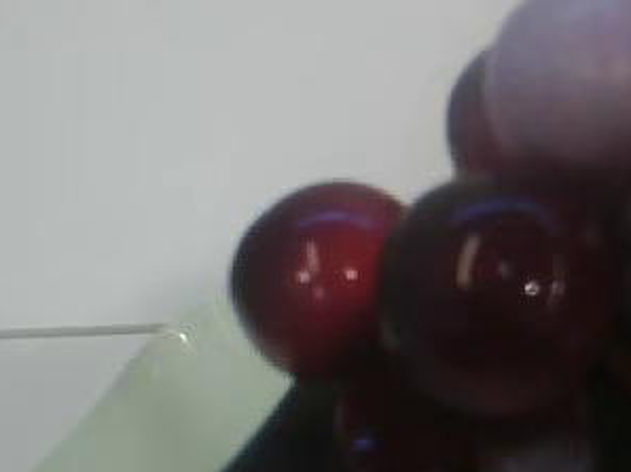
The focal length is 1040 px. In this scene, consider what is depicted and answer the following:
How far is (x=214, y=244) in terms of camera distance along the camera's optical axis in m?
0.458

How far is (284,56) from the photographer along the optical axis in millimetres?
531

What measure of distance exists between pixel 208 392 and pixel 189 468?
0.024 meters

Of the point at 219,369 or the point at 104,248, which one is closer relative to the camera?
the point at 219,369

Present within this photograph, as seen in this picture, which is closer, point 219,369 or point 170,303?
point 219,369

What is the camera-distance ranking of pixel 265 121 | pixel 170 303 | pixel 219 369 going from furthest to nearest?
pixel 265 121, pixel 170 303, pixel 219 369

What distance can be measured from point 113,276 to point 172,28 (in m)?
0.159

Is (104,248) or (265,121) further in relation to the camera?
(265,121)

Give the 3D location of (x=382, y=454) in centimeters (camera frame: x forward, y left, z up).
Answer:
(9.3, -0.6, -1.9)

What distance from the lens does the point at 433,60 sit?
0.522 metres

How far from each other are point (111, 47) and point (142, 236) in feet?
0.422

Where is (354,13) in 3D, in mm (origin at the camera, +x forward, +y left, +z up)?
(549, -20, 118)

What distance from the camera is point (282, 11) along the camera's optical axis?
0.553 meters

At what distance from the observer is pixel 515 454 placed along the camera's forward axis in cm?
9.0

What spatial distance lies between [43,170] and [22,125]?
0.107 ft

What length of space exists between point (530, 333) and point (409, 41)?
0.465 metres

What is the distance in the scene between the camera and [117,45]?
0.544 m

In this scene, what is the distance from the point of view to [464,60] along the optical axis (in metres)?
0.521

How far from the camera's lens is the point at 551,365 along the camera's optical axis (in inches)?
3.28

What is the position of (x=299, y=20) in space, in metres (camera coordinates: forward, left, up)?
(0.549, 0.009, 0.114)

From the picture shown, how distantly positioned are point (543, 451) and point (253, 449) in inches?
0.97

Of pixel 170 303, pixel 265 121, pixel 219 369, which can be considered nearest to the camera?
pixel 219 369

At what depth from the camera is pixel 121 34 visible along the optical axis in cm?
54.9
